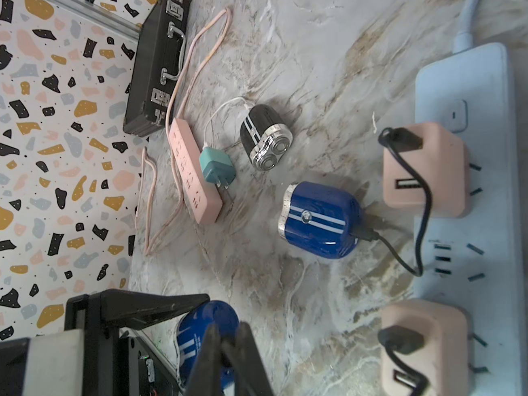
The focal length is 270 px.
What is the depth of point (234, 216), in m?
0.371
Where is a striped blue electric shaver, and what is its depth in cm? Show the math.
Pixel: (321, 215)
Edge pixels: (283, 206), (353, 230)
Apparent span = √((353 - 283)² + (230 - 206)²) = 74 px
Physical span ≈ 6.2 cm
Depth = focal length · physical span / apparent span = 270 · 6.2 / 74 = 22.6 cm
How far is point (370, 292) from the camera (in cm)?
21.0
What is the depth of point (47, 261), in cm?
68.2
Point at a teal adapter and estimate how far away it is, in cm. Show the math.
Pixel: (219, 173)
Edge pixels: (199, 159), (235, 175)
Apparent span = √((235 - 199)² + (175 - 159)²) = 39 px
Physical span ≈ 5.5 cm
Depth = focal length · physical span / apparent span = 270 · 5.5 / 39 = 38.1 cm
